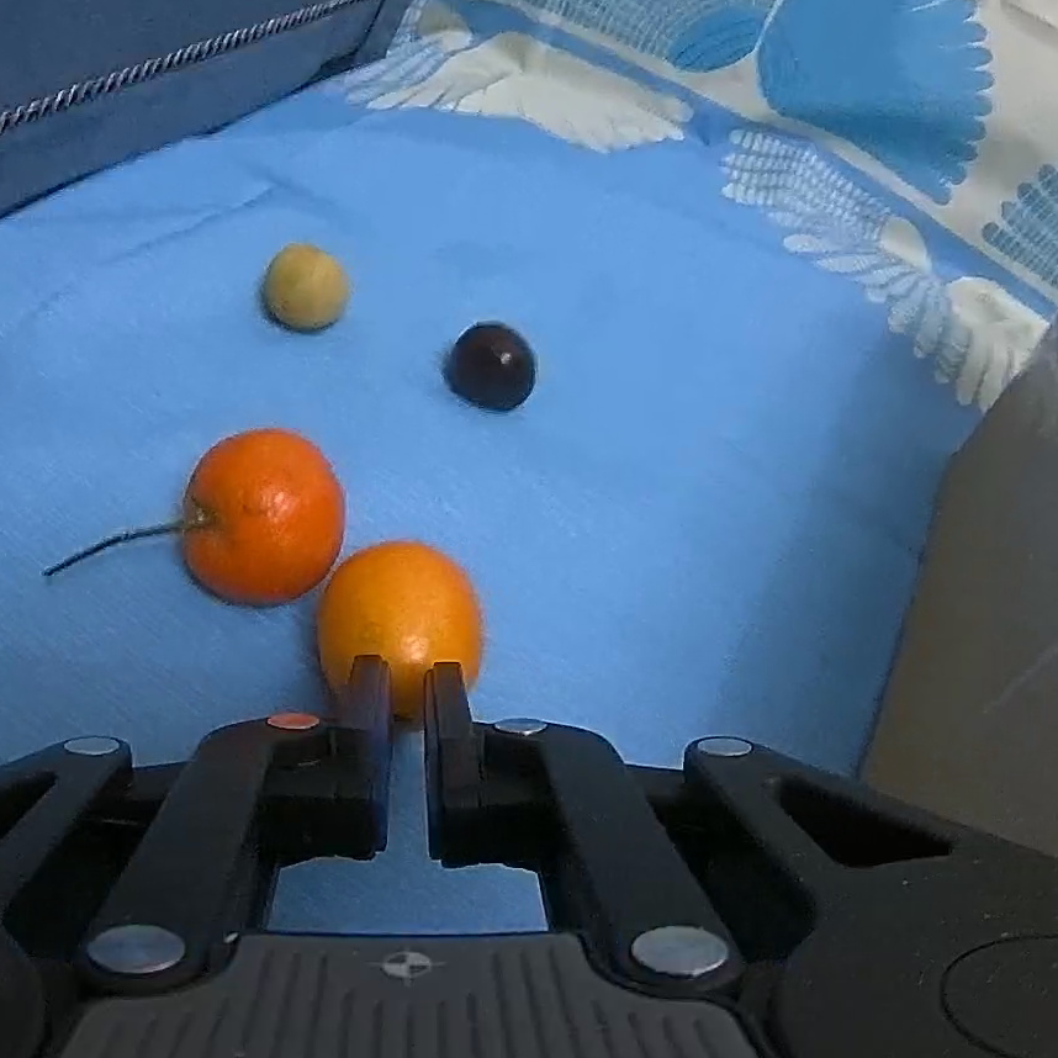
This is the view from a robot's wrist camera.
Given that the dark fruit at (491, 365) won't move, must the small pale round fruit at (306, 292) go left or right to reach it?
right
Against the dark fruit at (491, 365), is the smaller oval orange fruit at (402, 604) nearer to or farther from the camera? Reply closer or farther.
closer
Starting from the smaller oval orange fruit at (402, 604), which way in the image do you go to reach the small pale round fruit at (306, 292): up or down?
up
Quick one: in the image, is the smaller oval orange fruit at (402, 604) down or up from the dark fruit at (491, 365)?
down
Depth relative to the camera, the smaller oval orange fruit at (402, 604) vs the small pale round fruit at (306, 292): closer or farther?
closer
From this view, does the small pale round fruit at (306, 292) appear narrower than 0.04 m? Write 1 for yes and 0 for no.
1
